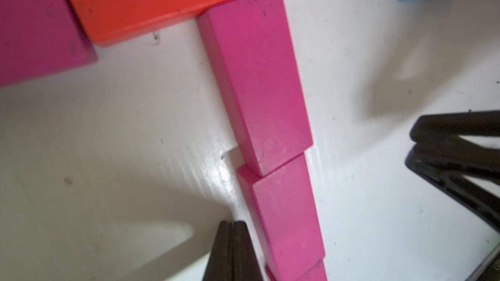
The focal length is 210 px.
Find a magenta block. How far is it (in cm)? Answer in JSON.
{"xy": [10, 34], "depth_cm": 4.8}
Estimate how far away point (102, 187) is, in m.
0.07
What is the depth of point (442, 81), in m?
0.14
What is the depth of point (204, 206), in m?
0.09
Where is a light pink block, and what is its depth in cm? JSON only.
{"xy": [243, 27], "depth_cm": 6.9}
